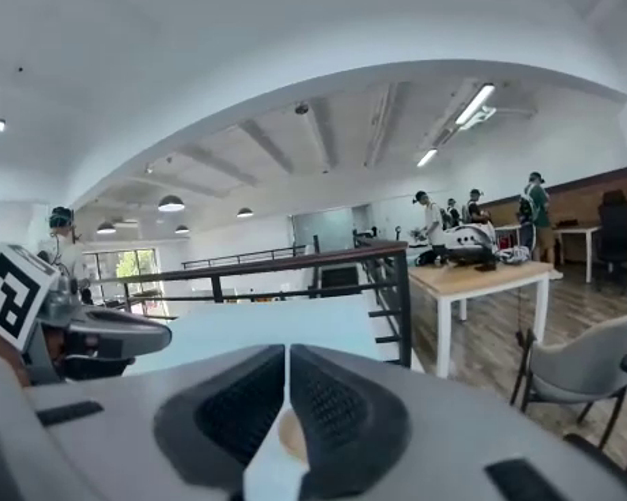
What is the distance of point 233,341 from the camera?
702 mm

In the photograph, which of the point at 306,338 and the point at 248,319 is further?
the point at 248,319

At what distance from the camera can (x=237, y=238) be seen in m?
6.531

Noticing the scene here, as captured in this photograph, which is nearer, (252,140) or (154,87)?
(154,87)

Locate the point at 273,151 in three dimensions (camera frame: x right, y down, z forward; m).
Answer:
(-1.016, -2.605, 5.024)

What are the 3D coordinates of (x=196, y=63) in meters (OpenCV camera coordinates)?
(-1.018, -1.729, 1.300)

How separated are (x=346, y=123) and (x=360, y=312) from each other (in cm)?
452.8

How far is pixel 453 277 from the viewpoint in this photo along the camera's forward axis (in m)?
1.177

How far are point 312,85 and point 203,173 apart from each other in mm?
5081

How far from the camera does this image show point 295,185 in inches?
253.72

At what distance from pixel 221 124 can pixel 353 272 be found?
5810 mm

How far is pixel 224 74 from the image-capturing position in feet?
4.111

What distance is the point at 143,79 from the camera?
1.424m

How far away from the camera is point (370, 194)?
20.334 ft

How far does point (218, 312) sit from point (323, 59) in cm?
177.8

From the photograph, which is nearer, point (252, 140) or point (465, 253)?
point (465, 253)

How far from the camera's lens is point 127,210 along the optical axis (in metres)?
4.707

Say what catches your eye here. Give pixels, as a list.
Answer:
- tan bowl [288, 433]
